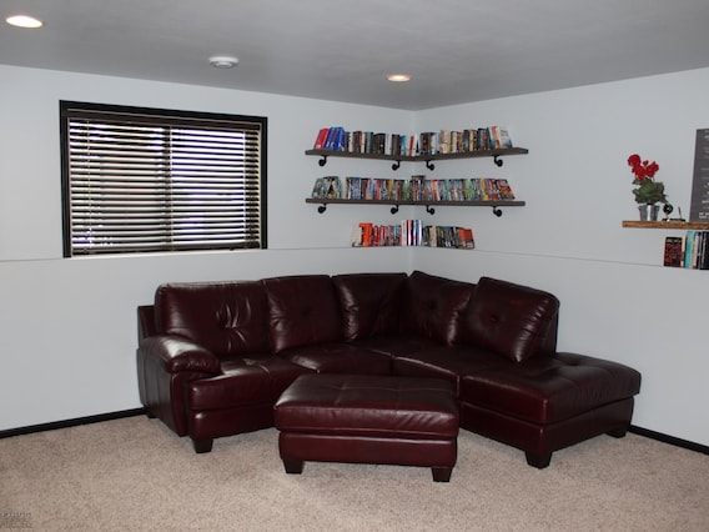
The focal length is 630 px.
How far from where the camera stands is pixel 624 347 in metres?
4.22

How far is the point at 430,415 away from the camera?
3.25 m

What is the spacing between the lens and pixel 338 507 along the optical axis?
3067 millimetres

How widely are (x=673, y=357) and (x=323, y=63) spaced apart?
286 cm

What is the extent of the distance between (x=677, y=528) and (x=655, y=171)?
217 centimetres

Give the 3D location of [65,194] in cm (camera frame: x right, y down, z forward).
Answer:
(-193, -48, 421)

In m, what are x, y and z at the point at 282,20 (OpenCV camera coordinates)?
(-0.34, -1.15, 2.94)

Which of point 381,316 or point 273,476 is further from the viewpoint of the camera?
point 381,316

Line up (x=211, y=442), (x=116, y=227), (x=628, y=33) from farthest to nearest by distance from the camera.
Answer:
(x=116, y=227)
(x=211, y=442)
(x=628, y=33)

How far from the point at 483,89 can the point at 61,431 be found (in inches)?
148

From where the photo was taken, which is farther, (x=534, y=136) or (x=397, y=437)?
(x=534, y=136)

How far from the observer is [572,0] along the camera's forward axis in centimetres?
259

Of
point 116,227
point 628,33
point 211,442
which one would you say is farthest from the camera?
point 116,227

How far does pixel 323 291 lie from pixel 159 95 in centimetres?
187

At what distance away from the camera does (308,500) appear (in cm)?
314

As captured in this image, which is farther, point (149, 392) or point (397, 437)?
point (149, 392)

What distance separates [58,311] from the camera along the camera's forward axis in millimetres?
4160

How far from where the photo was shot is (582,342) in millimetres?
4491

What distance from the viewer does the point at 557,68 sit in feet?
12.7

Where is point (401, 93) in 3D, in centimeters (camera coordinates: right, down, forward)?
(36, -133, 482)

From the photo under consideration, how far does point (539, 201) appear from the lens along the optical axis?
482cm

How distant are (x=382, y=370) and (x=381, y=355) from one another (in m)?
0.12

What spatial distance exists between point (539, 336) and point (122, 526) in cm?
278
